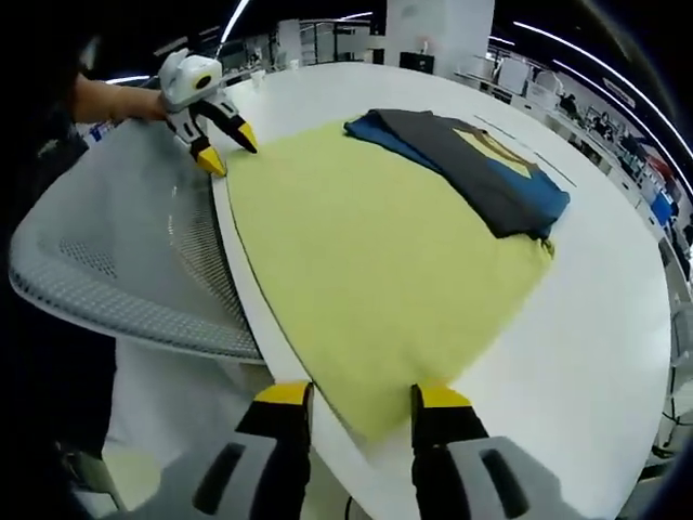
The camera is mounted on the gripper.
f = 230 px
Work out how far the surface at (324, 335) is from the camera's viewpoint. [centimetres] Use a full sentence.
The range from the camera to the surface at (324, 335) is 13.6 cm.

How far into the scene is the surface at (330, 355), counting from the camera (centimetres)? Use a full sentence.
Along the camera's viewing axis, the surface at (330, 355) is 12.9 cm out.

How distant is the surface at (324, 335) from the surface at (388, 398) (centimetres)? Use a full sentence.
Going straight from the surface at (388, 398) to the surface at (324, 335) covers 5.4 cm.

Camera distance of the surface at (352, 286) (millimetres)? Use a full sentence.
Along the camera's viewing axis, the surface at (352, 286) is 154 mm out.

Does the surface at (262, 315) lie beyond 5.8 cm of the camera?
yes

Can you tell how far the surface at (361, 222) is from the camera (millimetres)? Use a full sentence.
Looking through the camera, the surface at (361, 222) is about 186 mm away.

